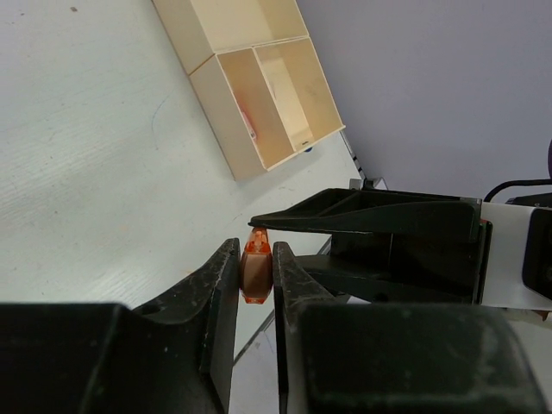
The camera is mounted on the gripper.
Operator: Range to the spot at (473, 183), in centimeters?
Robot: 68.9
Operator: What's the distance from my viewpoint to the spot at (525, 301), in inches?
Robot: 6.9
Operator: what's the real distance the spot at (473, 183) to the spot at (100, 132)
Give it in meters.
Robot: 0.685
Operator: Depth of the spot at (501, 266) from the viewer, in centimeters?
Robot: 18.3
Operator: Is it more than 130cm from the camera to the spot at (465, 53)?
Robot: no
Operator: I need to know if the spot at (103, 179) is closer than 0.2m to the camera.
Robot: no
